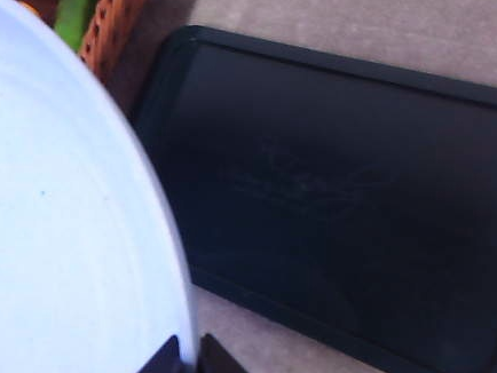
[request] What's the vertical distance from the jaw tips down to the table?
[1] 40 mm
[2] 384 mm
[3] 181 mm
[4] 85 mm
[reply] [3]
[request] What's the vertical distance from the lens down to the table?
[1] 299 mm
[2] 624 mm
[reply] [1]
